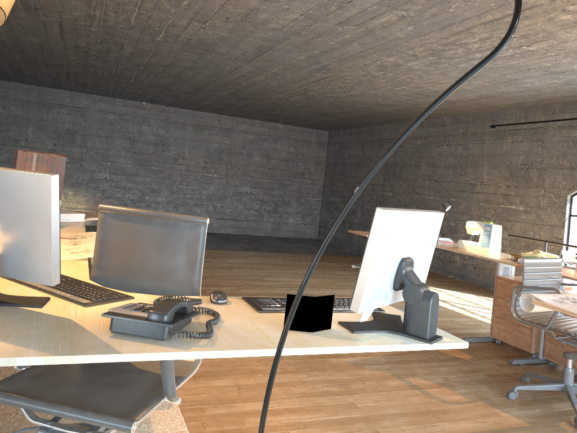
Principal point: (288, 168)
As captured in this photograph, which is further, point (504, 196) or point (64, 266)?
point (504, 196)

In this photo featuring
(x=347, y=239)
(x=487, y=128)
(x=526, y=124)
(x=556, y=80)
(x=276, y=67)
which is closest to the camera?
(x=556, y=80)

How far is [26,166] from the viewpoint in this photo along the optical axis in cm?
709

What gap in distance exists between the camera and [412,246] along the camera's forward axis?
1616mm

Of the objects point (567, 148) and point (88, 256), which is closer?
point (88, 256)

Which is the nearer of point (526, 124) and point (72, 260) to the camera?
point (72, 260)

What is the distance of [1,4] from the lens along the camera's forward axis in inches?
74.0

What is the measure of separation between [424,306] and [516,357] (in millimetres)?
2954

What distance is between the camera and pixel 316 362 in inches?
130

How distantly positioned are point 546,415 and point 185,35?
4.25 m

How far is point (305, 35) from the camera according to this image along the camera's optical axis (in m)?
4.50

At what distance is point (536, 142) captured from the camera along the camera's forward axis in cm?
647

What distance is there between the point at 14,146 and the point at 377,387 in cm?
876

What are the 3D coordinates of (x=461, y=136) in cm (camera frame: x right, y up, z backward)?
(269, 49, -776)

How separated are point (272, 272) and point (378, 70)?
288 centimetres

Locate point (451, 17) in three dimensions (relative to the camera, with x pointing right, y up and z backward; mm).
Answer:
(1202, 1116, -3678)

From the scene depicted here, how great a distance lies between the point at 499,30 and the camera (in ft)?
12.6

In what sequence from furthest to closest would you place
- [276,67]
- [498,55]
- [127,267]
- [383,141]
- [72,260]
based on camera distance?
[383,141]
[276,67]
[498,55]
[72,260]
[127,267]

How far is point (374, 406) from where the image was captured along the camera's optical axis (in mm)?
2727

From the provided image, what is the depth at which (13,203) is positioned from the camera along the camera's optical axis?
1374 mm

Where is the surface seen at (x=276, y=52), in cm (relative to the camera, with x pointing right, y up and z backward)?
(-13, 121, -522)

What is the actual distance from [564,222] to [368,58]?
319 centimetres

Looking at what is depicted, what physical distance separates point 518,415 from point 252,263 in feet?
15.0
